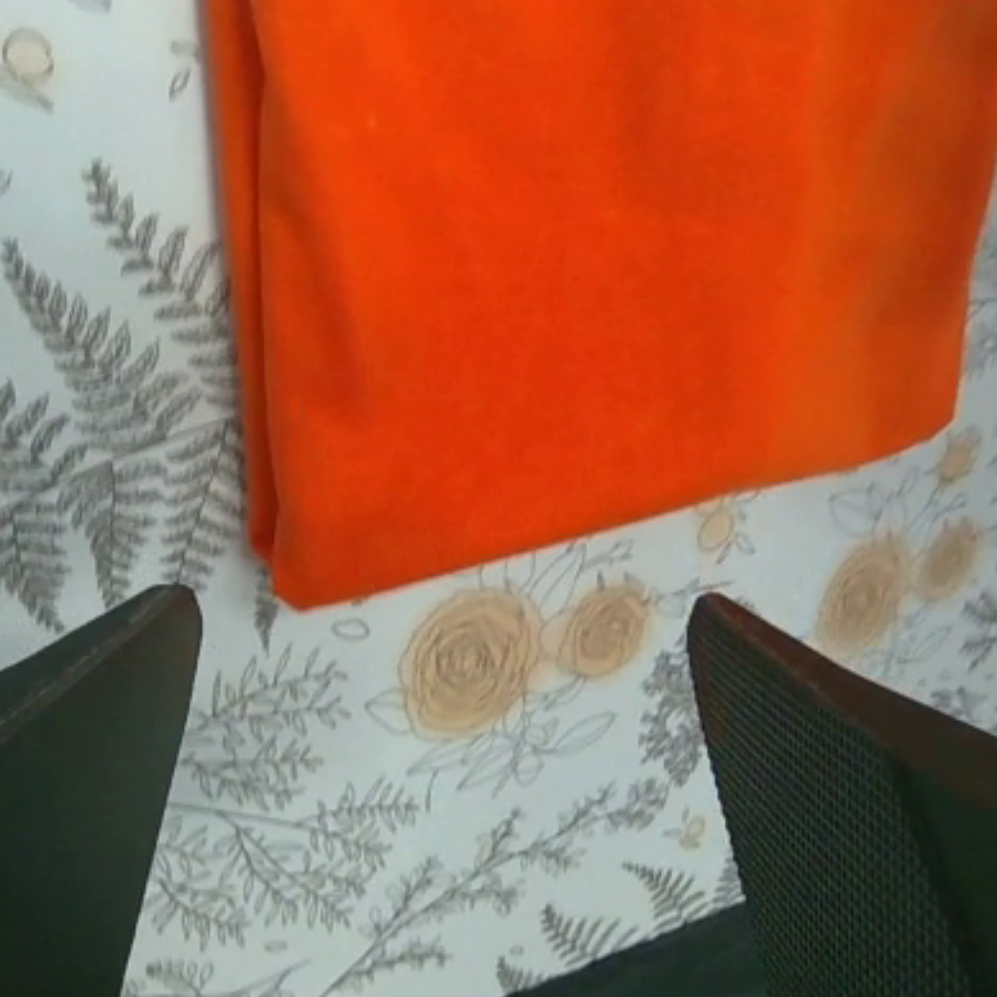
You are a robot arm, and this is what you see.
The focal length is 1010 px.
The TCP must translate sideways to align with the orange cloth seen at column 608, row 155, by 3 centimeters to the right.
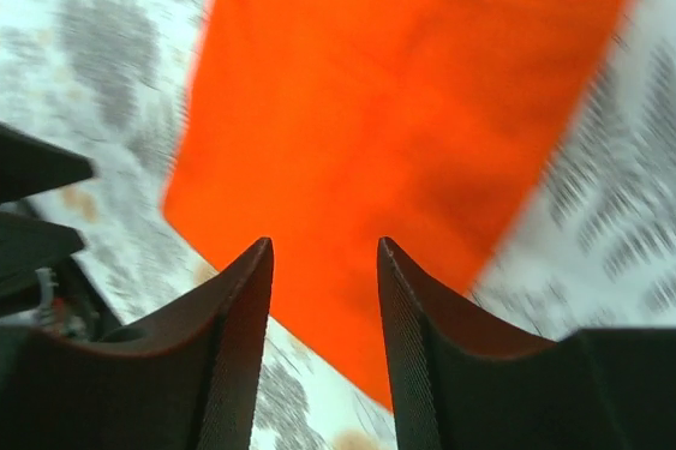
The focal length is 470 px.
The TCP must translate sideways to align with the orange cloth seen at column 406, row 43, by 3 centimeters to the right.
